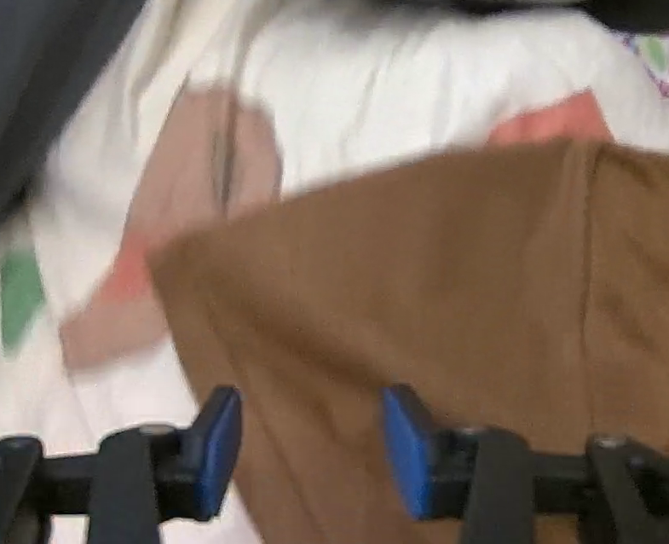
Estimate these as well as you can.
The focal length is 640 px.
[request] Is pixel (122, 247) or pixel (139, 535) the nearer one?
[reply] pixel (139, 535)
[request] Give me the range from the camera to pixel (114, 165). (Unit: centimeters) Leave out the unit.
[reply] 28.8
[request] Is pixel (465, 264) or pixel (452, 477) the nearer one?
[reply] pixel (452, 477)
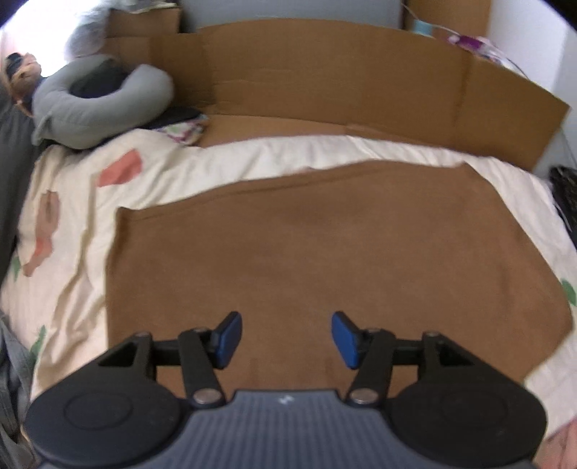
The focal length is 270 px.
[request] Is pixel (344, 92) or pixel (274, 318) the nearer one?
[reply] pixel (274, 318)
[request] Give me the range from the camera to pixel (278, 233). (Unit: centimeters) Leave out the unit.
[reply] 29.9
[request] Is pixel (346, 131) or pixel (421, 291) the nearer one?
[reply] pixel (421, 291)
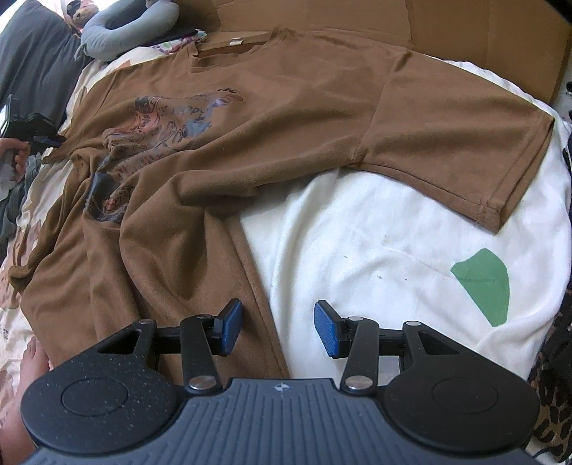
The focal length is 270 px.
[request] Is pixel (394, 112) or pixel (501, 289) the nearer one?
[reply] pixel (501, 289)
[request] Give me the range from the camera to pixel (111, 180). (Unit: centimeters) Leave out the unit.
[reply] 25.5
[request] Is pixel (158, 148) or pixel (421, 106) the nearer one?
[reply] pixel (421, 106)
